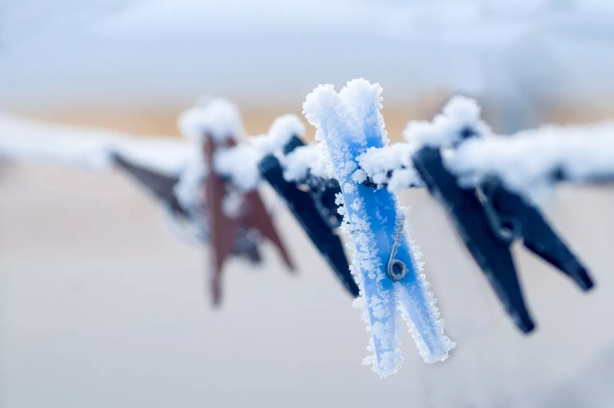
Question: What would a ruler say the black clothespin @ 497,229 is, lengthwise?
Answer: 5.7 centimeters

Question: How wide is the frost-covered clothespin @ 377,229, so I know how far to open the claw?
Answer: 1.4 centimeters

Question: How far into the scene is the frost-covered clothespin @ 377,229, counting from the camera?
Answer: 18.5 centimeters

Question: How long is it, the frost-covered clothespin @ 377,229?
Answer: 7.8 centimeters

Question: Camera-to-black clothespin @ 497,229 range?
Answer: 18.4 centimeters

